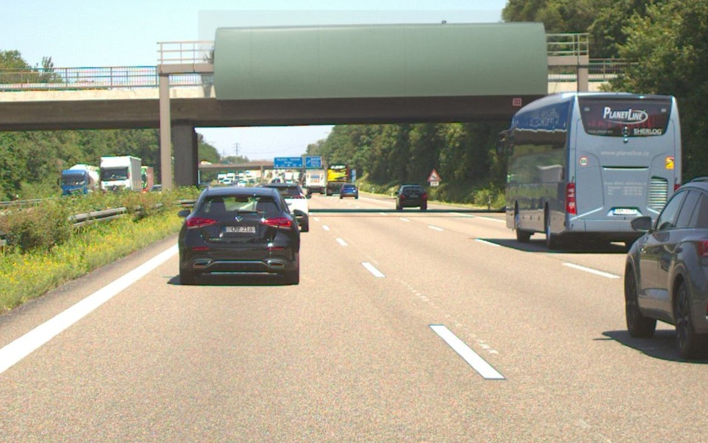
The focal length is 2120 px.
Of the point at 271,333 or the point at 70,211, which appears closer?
the point at 271,333

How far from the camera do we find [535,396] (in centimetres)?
1526

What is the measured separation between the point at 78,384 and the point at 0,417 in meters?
2.21

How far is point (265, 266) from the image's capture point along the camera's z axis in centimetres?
2900

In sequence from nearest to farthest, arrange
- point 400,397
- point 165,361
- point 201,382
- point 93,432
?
point 93,432 → point 400,397 → point 201,382 → point 165,361

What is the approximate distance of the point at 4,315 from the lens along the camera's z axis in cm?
2255

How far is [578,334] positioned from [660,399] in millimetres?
6167

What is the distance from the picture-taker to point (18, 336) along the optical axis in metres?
20.4

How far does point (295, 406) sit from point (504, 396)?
66.2 inches

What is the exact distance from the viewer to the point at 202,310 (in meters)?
25.3

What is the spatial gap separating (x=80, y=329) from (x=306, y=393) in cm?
664

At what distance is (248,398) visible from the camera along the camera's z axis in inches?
589

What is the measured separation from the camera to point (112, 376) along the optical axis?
54.3ft

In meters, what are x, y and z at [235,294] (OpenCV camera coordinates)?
(-1.58, 0.97, 28.37)

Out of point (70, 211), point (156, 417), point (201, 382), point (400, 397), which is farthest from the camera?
point (70, 211)

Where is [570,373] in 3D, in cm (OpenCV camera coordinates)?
(174, 122, 1717)

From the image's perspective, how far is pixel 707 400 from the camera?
15113mm

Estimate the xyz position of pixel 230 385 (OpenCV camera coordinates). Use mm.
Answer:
(-916, 1209, 15760)

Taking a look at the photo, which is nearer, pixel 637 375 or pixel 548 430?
pixel 548 430

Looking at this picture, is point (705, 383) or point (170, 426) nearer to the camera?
point (170, 426)

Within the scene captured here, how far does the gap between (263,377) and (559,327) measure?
6.65m

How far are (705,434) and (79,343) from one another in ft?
26.3

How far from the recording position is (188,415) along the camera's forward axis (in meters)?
13.8
